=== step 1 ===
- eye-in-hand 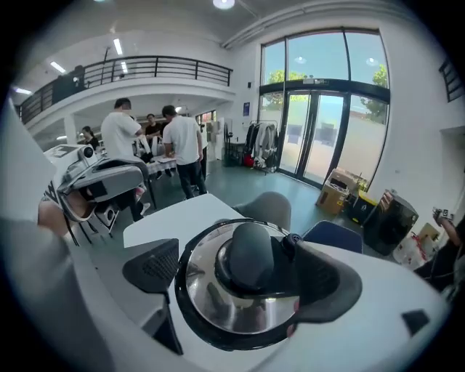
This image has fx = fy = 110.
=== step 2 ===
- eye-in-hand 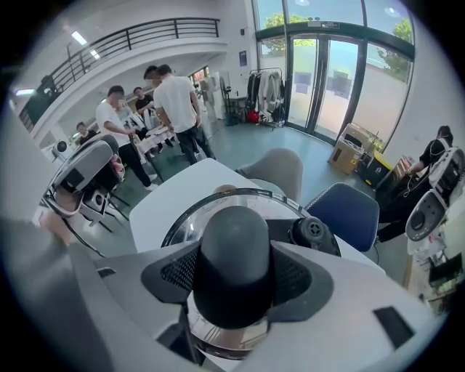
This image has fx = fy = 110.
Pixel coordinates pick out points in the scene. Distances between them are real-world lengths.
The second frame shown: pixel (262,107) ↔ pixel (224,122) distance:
1.63m
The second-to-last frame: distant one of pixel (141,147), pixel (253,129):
pixel (253,129)
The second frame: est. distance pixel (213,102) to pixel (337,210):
5.72m
